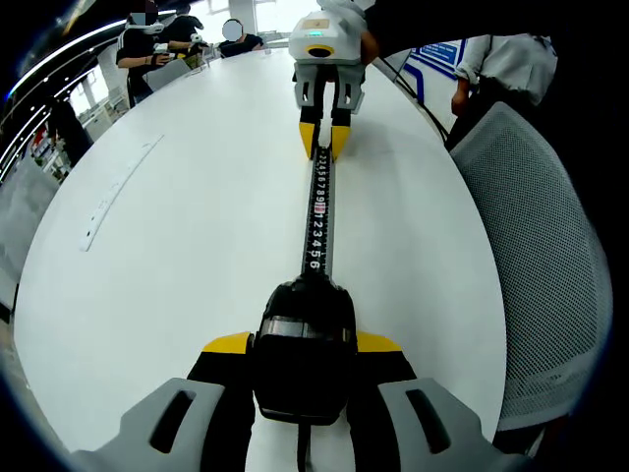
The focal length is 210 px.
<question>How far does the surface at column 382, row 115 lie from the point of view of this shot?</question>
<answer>It's about 13.9 inches away.</answer>
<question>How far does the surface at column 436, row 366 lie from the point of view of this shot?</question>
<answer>It's about 5.3 inches away.</answer>
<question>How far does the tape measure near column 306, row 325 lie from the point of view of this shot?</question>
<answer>It's about 2.9 inches away.</answer>
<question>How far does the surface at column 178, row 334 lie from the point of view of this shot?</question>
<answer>It's about 5.7 inches away.</answer>
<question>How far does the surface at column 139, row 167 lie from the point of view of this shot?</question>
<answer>It's about 11.0 inches away.</answer>
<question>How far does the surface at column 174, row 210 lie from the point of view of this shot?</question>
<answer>It's about 8.6 inches away.</answer>
